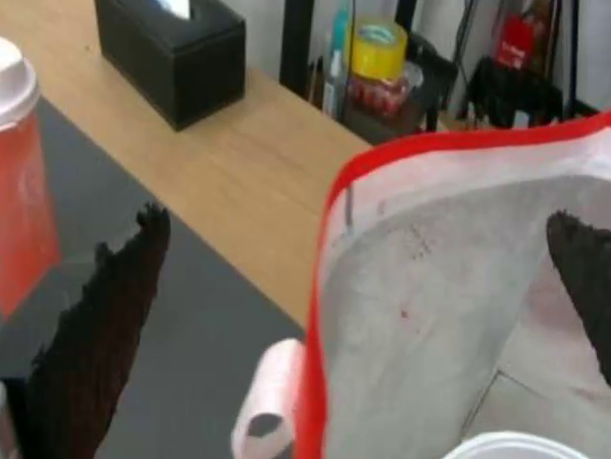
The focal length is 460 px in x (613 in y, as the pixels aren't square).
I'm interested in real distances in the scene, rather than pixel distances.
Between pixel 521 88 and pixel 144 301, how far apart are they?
223.3 cm

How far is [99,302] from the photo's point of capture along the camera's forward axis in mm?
89

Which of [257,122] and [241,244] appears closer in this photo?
[241,244]

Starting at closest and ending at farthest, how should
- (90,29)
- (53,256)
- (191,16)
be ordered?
(53,256), (191,16), (90,29)

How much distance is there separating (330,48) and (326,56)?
0.023m

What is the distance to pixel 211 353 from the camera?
455 millimetres

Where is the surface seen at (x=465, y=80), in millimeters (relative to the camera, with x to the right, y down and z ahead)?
(678, -472, 1909)

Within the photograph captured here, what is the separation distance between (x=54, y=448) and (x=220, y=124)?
615 millimetres

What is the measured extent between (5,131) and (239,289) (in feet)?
0.799

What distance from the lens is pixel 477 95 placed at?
6.534 feet

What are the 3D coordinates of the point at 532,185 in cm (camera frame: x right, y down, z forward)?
(11.1, -1.6, 22.0)

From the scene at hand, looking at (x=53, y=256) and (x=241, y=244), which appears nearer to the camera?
(x=53, y=256)

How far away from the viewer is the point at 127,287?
0.324 feet

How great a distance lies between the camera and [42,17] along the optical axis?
2.530ft

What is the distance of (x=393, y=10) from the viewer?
1309mm

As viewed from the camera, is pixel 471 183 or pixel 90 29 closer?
pixel 471 183

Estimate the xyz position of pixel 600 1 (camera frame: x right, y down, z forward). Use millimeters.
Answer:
(1585, -921, 2385)

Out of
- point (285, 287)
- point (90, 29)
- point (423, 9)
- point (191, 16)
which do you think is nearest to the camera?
point (285, 287)

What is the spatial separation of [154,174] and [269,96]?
0.218 meters

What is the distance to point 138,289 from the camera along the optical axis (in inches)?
4.09

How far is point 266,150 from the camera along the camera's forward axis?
2.129ft

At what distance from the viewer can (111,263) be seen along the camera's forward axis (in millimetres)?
93

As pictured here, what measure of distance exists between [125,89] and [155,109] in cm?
6.0
